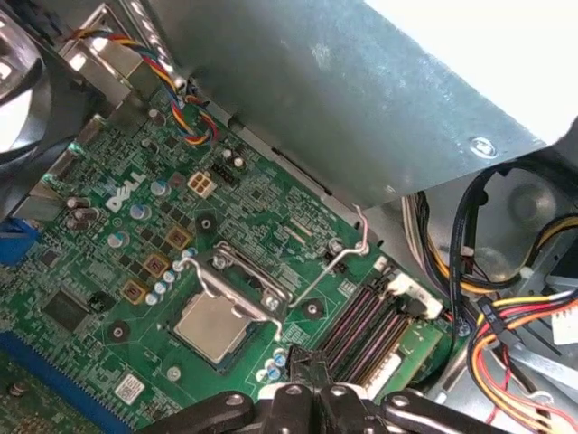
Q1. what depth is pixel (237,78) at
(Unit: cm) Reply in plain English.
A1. From the lens, pixel (237,78) is about 15.0 cm away.

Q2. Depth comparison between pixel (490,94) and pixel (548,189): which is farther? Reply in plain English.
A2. Of pixel (490,94) and pixel (548,189), the one sitting further away is pixel (548,189).

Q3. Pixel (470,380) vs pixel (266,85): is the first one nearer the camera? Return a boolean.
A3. False

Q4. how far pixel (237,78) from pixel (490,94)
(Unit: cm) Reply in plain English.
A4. Measured point to point, pixel (237,78) and pixel (490,94) are 11.1 cm apart.

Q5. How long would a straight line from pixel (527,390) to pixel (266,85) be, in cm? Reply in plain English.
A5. The actual distance between pixel (527,390) and pixel (266,85) is close to 20.2 cm.

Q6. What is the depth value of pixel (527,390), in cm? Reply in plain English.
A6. The camera is separated from pixel (527,390) by 18.7 cm.

